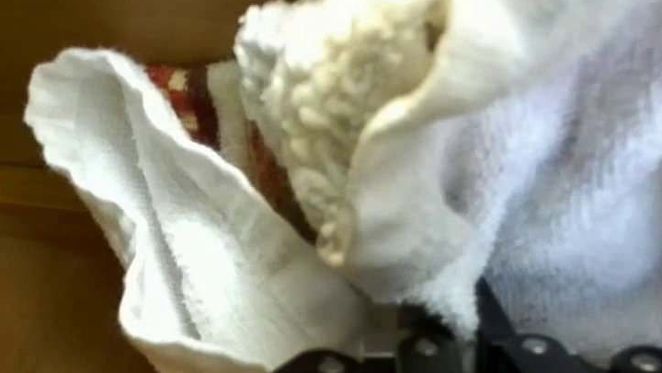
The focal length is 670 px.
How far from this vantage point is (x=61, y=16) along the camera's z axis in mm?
212

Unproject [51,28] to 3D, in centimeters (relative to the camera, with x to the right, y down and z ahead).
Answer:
(-9.0, -5.0, 21.9)

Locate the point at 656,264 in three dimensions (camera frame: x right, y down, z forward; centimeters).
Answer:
(7.3, 1.8, 15.1)

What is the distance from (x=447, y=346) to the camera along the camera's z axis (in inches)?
4.95

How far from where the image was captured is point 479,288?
0.15 metres

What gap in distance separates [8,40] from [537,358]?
19.9 centimetres

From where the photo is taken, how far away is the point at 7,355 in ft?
1.24

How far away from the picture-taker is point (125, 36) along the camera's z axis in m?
0.21

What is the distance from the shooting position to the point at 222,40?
0.679 feet

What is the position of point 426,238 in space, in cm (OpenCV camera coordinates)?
(2.0, 1.1, 13.9)

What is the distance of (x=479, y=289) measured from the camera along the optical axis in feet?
0.51

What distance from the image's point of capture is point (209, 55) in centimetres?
21.4

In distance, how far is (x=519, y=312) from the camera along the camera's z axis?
0.16 m
